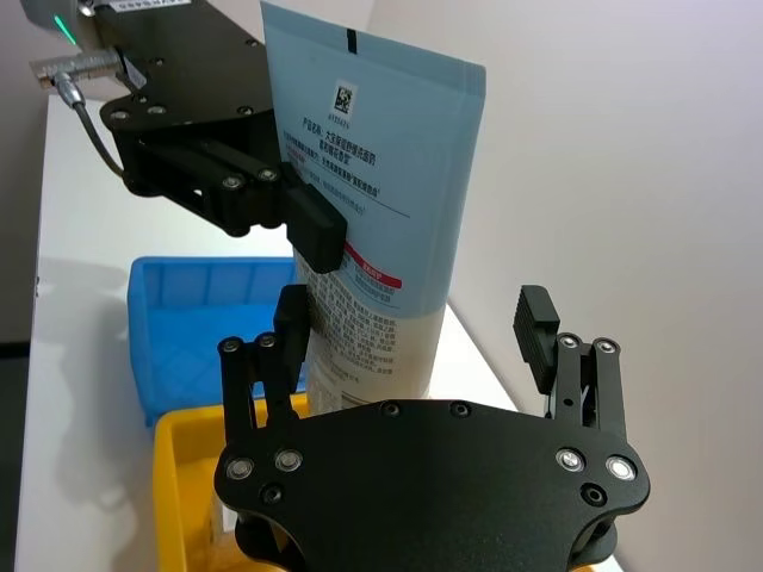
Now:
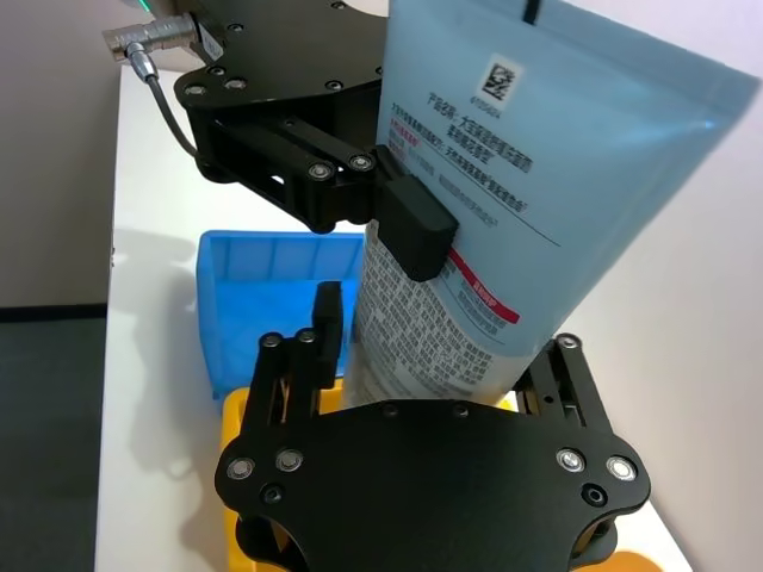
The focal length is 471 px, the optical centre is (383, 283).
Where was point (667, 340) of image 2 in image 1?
hidden
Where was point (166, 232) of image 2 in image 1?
[96, 261]
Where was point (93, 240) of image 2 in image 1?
[15, 273]
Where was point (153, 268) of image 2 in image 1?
[82, 297]
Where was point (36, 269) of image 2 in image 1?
out of view
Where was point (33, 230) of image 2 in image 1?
out of view
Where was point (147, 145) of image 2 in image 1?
[75, 175]
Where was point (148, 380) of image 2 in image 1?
[76, 411]
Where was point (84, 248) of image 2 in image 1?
[4, 282]
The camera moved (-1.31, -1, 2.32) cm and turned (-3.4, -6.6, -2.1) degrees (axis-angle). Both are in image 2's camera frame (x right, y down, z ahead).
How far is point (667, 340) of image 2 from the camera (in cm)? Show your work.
Match in image 1: hidden, so can't triangulate
Depth ≈ 46.8 cm
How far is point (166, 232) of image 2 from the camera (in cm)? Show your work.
Match in image 1: (96, 261)
Lens distortion: small
Without the rotation = (96, 261) rotated by (3.4, 6.6, 2.1) degrees = (166, 226)
Parallax in y = 226 - 232 = -6 px, too small to triangulate
Depth ≈ 58.7 cm
